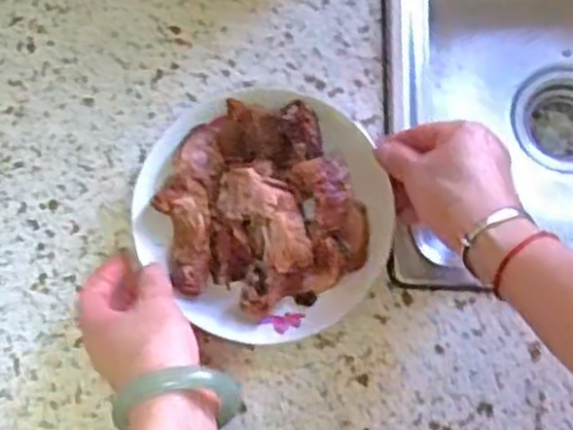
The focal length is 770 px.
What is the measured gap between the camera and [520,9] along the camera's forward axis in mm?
804

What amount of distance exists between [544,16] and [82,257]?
0.543 m

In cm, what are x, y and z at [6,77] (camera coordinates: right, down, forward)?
(-20.7, -10.2, 56.2)

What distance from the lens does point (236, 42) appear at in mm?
568

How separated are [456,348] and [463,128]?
0.154 meters

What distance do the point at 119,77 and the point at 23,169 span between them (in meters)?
0.096

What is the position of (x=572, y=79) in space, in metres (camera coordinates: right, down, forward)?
(0.286, -0.136, 0.777)

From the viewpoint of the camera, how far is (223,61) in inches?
22.26

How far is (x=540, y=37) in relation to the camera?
31.75 inches

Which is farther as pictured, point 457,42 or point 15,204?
point 457,42

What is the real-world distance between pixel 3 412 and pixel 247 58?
0.301 m

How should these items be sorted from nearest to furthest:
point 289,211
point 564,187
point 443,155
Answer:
1. point 443,155
2. point 289,211
3. point 564,187

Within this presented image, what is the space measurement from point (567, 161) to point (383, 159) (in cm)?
34.1

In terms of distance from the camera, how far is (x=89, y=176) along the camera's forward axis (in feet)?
1.789

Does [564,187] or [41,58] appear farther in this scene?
[564,187]

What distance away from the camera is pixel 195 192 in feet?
1.660

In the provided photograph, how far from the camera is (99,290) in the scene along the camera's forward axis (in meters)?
0.491

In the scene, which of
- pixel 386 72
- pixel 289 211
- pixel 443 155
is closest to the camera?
pixel 443 155

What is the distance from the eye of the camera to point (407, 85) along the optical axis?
563mm

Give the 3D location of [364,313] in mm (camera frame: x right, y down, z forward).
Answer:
(53, 67, 525)

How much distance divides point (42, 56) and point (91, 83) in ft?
0.142

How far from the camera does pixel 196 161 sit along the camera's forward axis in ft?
1.721

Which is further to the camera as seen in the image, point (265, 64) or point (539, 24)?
point (539, 24)
